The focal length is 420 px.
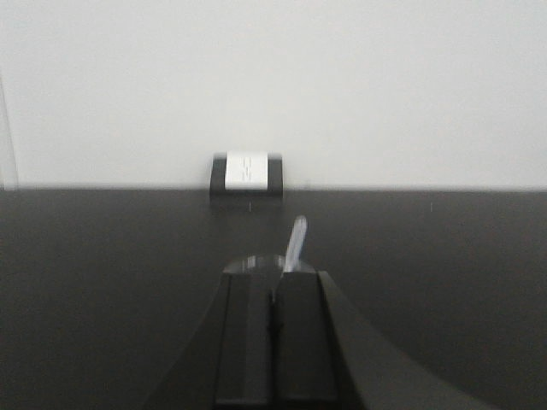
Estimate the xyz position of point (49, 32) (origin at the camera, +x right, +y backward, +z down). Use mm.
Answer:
(-435, -831, -310)

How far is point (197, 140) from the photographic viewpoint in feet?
2.928

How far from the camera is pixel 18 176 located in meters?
0.906

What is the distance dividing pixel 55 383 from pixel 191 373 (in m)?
0.356

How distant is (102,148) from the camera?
89.4 centimetres

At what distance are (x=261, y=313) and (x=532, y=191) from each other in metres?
0.994

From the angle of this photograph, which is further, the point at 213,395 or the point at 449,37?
the point at 449,37

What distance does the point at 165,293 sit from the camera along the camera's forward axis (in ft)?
1.645

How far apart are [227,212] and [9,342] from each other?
1.354ft

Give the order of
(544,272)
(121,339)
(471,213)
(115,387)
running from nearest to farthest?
(115,387) < (121,339) < (544,272) < (471,213)

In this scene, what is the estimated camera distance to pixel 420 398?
2.70 inches

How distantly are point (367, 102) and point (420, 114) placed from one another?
116 mm

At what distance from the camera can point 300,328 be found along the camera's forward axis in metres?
0.088

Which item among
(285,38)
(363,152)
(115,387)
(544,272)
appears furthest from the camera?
(363,152)

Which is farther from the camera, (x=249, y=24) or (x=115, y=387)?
(x=249, y=24)

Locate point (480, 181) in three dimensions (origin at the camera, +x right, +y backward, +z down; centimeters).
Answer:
(45.4, -92.8, -2.1)

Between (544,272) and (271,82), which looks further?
(271,82)

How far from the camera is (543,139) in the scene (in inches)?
35.61

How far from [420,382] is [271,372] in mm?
28

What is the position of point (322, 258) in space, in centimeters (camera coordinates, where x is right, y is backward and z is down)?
(7.0, -59.4, 9.5)

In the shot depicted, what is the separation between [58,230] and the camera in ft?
2.245

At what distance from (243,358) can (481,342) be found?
41.6cm

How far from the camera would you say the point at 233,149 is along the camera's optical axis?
89.9 centimetres
